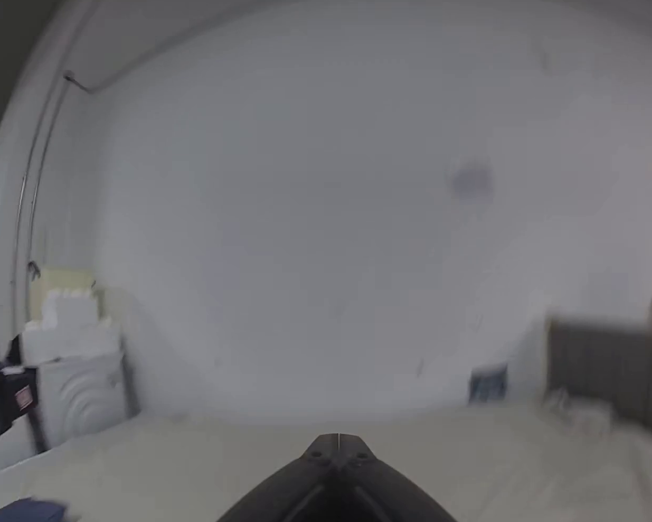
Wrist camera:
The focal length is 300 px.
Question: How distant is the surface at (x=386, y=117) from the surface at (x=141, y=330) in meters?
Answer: about 1.77m

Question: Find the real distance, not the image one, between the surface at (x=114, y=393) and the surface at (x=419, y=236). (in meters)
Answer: about 1.74m

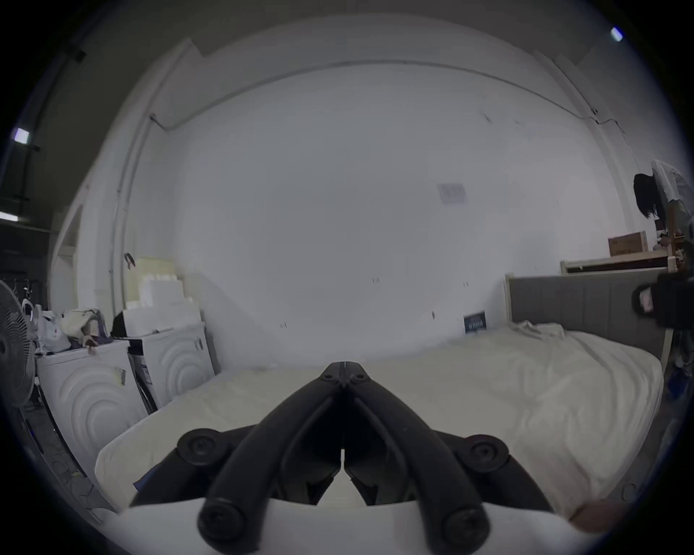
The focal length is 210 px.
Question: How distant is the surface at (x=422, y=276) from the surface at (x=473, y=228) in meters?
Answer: about 0.53m

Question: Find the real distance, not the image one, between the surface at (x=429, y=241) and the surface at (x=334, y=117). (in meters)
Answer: about 1.23m

